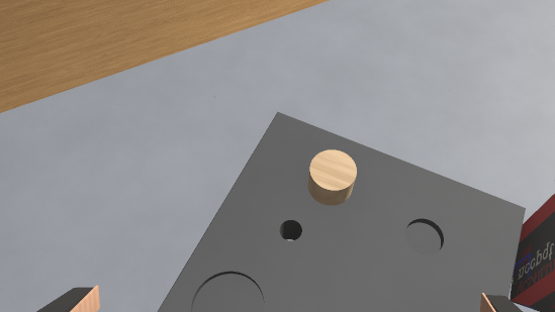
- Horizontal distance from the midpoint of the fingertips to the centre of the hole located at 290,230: 0.071 meters
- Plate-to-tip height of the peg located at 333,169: 0.019 meters
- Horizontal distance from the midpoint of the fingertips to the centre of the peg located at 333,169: 0.103 meters
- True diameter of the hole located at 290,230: 0.013 meters
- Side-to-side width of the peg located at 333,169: 0.027 meters
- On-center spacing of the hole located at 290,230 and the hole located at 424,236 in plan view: 0.076 meters
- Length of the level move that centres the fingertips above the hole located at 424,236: 0.104 meters
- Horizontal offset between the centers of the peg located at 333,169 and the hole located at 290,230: 0.037 meters
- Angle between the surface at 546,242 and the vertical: 0 deg
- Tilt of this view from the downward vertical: 32 deg
